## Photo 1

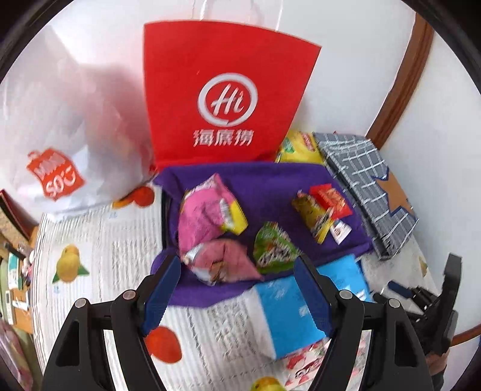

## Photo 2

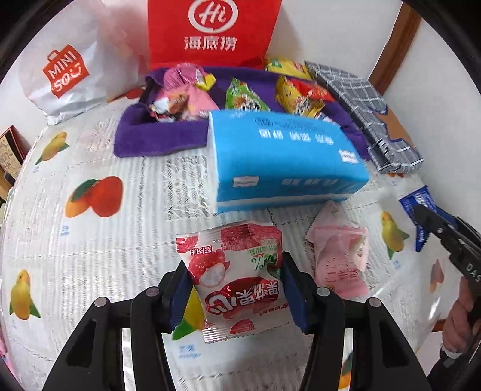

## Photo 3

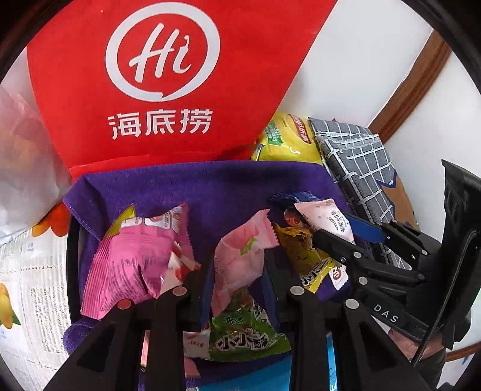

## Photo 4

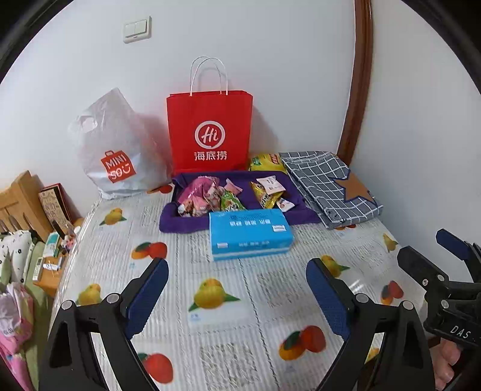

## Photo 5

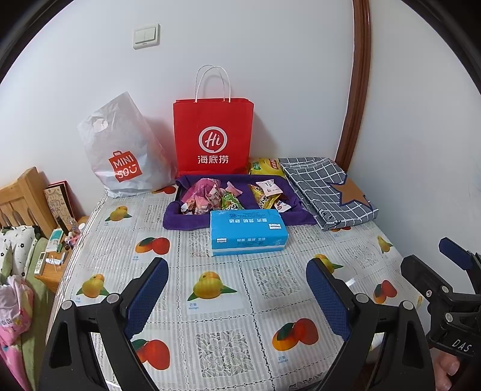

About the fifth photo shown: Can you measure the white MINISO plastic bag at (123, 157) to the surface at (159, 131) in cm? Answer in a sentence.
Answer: The distance is about 17.7 cm.
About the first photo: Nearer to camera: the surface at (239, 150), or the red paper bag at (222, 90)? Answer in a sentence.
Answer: It's the red paper bag at (222, 90).
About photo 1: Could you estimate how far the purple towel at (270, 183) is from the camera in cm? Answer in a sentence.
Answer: The purple towel at (270, 183) sits about 35.0 cm away.
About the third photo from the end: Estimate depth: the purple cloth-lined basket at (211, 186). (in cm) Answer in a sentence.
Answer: The camera is 21.4 cm from the purple cloth-lined basket at (211, 186).
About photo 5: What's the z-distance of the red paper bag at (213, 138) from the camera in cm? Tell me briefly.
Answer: Roughly 52.0 cm.
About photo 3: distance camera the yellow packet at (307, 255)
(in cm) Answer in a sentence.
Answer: It's roughly 15.9 cm from the lens.
